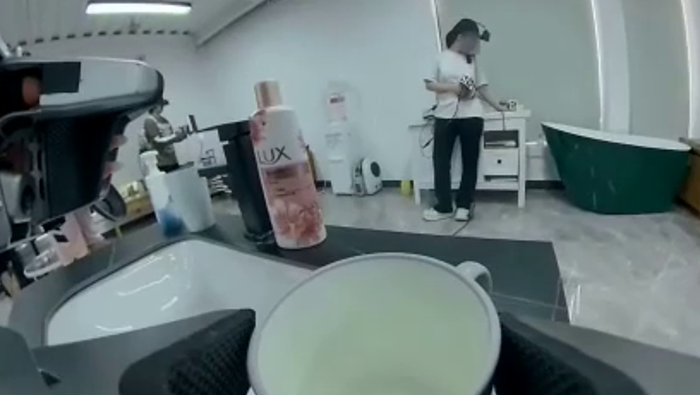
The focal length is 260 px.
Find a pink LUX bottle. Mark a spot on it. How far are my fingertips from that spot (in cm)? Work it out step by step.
Where the fingertips would meet: at (354, 307), depth ≈ 10.7 cm
Pink LUX bottle: at (283, 172), depth ≈ 30.3 cm
Ahead = object depth − fingertip depth = 30.3 − 10.7 = 19.6 cm
Right of the fingertips ≈ -9.7 cm
Down from the fingertips ≈ -6.8 cm
Distance = √(ahead² + right² + down²) = √(19.6² + (-9.7)² + (-6.8)²) = 22.9 cm
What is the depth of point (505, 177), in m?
2.184
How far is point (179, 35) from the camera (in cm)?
389.5
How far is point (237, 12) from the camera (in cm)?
343.3
